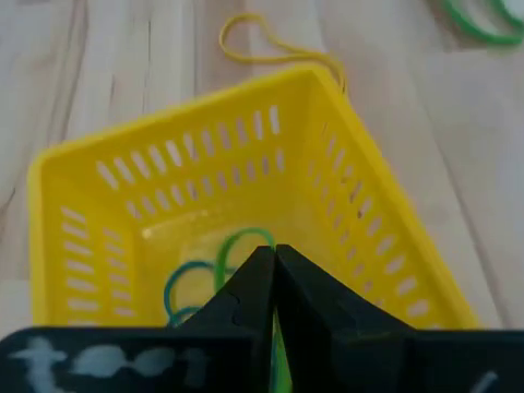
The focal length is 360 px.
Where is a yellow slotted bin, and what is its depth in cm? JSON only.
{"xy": [111, 187], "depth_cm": 14.4}
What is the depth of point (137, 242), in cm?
16.0
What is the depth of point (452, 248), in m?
0.149
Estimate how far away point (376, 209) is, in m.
0.113
